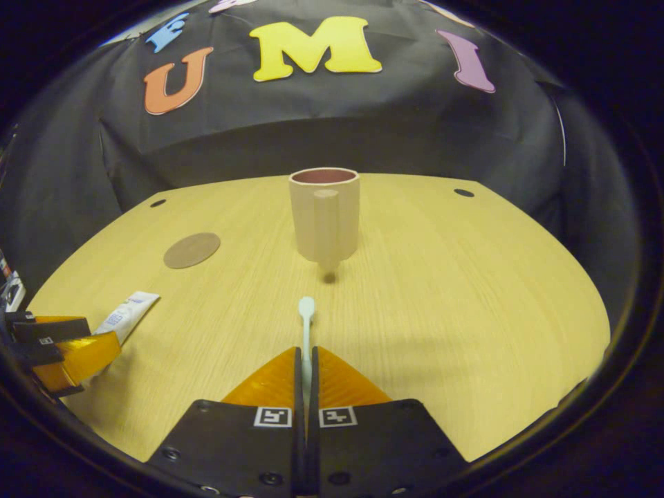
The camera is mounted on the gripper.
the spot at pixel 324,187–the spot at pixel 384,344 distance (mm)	169
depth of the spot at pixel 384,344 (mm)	166
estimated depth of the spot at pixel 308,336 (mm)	159
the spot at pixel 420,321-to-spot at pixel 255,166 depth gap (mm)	398
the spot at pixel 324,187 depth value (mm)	204
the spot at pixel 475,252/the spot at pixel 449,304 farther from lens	spot at pixel 475,252
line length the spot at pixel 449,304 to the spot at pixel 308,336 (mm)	146
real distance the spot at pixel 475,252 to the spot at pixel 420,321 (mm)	167
